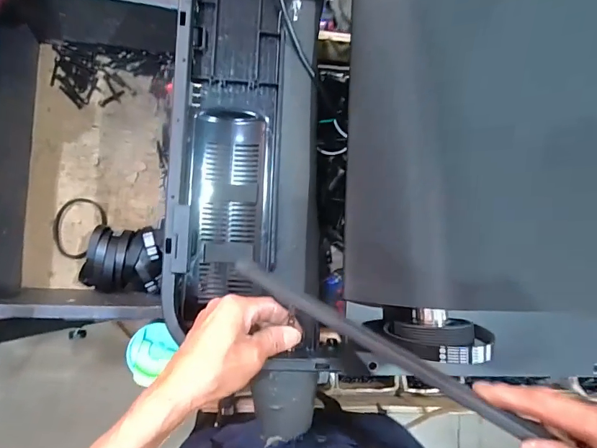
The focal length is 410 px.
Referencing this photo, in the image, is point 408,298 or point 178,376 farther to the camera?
point 408,298

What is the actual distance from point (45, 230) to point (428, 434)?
1.43 m

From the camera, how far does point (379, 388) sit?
759 mm

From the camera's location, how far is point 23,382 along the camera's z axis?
1.14 m

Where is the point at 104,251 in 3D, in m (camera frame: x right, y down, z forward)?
(-0.310, 0.044, 0.624)

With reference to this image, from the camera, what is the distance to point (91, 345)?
3.786 feet

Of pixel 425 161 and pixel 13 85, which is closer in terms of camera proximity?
pixel 425 161

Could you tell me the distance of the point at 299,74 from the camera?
484 mm

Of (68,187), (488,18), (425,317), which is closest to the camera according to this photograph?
(425,317)

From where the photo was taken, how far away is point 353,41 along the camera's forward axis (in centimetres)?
44.7

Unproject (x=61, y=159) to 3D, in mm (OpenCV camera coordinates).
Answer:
(-418, -114, 683)

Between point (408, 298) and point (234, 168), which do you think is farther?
point (234, 168)

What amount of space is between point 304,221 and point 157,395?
0.24 m

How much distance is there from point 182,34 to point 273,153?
16.0 cm

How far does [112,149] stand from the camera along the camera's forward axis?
707 mm

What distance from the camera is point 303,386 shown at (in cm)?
47.2

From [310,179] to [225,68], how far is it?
0.531 feet

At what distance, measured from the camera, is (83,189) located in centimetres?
69.1

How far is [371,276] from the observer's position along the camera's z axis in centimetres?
41.7

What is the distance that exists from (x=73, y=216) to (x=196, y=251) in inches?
14.64

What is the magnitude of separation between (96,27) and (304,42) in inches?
15.34

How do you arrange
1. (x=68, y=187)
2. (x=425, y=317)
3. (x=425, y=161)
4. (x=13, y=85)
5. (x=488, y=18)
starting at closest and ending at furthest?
(x=425, y=317) < (x=425, y=161) < (x=13, y=85) < (x=68, y=187) < (x=488, y=18)

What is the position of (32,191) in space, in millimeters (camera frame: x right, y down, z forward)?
(-461, -57, 667)
